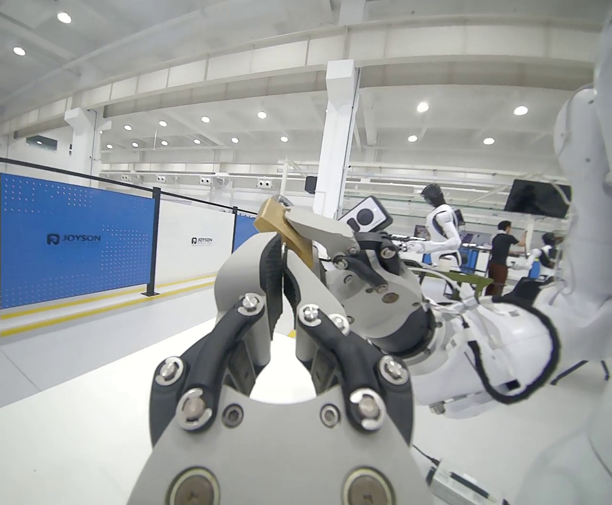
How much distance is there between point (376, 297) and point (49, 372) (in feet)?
5.75

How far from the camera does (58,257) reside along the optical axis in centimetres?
165.1

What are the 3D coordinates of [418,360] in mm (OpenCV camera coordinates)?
(108, 88, 186)

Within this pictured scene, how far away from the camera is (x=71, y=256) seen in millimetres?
1730

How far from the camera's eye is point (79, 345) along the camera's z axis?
1.39 metres

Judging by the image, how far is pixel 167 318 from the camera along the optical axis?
1.99 meters

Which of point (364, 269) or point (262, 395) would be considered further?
point (262, 395)

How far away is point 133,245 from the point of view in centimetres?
220.7

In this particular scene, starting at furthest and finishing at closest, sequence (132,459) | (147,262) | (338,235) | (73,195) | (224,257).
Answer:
(224,257) > (147,262) > (73,195) > (132,459) > (338,235)

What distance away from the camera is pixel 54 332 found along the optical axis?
4.709 ft

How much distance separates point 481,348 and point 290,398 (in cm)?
37.7

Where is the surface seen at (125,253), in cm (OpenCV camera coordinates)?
(-158.2, -1.6, 214.6)

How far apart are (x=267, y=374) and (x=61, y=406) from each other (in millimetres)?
371

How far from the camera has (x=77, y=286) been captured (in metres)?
1.81

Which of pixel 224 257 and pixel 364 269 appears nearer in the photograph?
pixel 364 269

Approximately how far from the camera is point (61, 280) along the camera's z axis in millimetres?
1690

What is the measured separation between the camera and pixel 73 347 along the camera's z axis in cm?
134.3

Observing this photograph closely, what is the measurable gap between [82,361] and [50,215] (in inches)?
43.32

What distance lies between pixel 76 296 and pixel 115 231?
634 millimetres

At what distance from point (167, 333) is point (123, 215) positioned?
1.18 meters

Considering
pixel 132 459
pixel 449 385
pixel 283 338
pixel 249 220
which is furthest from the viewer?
pixel 249 220

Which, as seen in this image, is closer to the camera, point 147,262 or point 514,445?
point 514,445

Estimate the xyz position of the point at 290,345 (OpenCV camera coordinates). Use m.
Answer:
(0.002, 0.259, 0.658)
